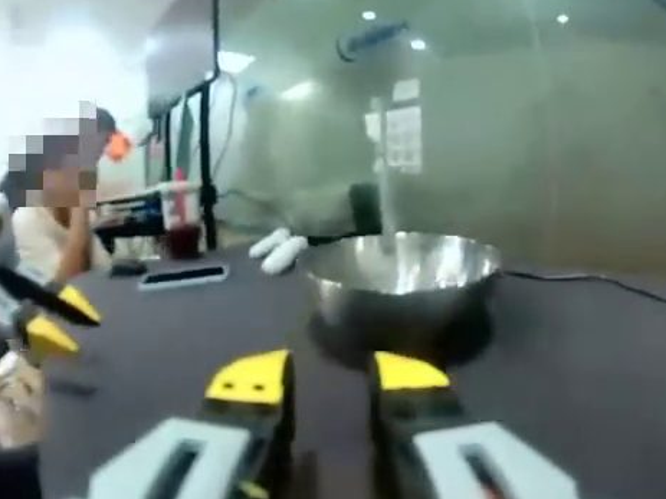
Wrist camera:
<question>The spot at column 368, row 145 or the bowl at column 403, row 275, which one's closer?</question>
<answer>The bowl at column 403, row 275</answer>
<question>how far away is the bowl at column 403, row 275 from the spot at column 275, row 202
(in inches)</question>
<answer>32.6 in</answer>
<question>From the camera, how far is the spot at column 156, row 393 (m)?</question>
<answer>0.211 m</answer>
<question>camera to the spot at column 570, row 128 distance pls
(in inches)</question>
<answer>14.3 in</answer>
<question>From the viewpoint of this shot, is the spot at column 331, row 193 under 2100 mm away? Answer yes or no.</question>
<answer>Yes</answer>
